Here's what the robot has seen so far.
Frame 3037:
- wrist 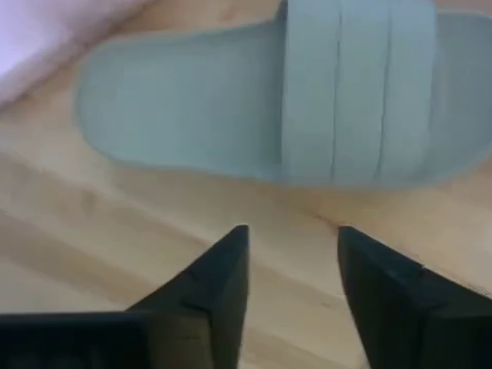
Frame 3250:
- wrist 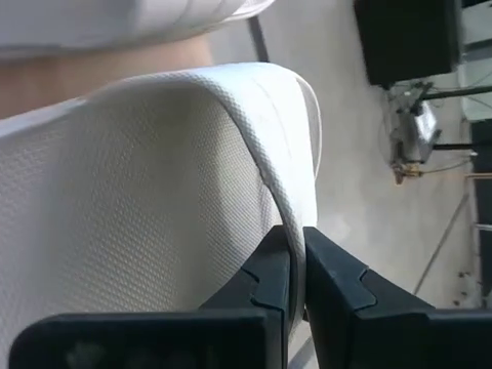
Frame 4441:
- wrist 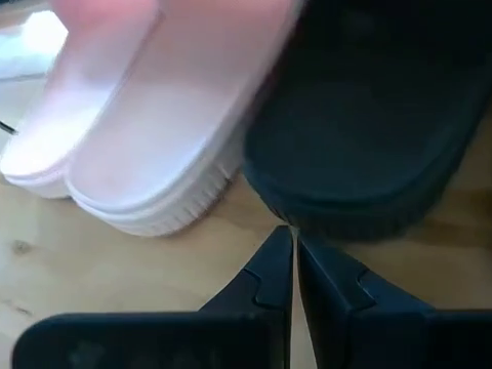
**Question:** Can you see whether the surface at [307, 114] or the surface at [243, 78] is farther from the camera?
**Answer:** the surface at [243, 78]

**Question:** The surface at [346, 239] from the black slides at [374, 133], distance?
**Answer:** 3.8 centimeters

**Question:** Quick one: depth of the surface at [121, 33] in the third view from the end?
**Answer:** 23.3 centimeters

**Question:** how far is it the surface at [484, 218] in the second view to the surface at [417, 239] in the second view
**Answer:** 192.5 centimeters

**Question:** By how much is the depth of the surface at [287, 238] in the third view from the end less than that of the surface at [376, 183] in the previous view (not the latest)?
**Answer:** 231.0 centimeters

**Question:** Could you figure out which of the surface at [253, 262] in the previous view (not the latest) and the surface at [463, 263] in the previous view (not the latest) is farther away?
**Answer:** the surface at [463, 263] in the previous view (not the latest)

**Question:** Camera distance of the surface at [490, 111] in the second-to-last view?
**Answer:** 340.3 centimeters

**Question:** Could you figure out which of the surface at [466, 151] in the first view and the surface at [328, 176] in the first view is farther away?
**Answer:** the surface at [466, 151] in the first view

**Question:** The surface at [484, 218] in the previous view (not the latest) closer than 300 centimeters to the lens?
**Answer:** no

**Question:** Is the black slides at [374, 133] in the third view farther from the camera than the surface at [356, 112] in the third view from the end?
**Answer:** no

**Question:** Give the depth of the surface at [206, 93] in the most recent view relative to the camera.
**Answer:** 15.5 centimeters

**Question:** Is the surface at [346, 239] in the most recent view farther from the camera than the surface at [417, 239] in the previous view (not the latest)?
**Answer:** no

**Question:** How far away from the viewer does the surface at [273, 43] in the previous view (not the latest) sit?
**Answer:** 168.6 centimeters

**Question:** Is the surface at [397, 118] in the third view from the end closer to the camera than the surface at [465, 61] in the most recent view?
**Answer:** no

